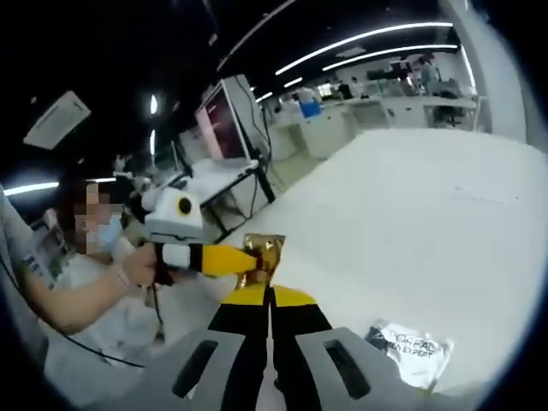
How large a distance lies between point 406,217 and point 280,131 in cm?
339.0

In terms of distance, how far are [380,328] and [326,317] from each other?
74 mm

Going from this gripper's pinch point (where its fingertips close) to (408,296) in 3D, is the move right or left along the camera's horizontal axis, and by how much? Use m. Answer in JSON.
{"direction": "right", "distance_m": 0.163}

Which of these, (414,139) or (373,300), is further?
(414,139)

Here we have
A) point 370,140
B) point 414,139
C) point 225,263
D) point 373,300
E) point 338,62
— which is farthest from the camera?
point 338,62

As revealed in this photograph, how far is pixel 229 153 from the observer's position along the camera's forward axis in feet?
1.789

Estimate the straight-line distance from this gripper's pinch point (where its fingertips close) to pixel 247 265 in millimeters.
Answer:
34

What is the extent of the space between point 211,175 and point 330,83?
5150mm

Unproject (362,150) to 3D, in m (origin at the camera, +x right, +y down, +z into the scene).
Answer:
(0.360, -0.221, 0.627)

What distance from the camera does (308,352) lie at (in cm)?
4.5

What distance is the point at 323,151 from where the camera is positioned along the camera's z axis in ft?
8.819

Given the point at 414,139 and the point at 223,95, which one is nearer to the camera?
the point at 223,95

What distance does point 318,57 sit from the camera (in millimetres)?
3591

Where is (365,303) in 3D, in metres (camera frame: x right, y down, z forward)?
(0.121, 0.125, 0.187)

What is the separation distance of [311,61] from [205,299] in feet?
18.120

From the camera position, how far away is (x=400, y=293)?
0.559ft

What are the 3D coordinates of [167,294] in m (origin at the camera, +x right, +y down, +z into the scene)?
(-0.252, 0.213, 0.350)

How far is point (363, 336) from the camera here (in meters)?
0.150

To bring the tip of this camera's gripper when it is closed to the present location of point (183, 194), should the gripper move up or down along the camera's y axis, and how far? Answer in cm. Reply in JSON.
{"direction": "up", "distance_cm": 7.1}

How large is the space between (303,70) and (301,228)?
5261 mm

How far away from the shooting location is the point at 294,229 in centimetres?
39.1

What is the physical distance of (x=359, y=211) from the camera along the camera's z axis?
34.9 cm

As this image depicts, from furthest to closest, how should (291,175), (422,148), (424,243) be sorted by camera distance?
(291,175) → (422,148) → (424,243)

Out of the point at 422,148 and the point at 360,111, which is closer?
the point at 422,148

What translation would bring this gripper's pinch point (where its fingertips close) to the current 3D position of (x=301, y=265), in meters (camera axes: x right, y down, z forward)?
(0.041, 0.046, 0.166)

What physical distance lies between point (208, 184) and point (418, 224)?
53.1 cm

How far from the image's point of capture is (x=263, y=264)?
5.76 inches
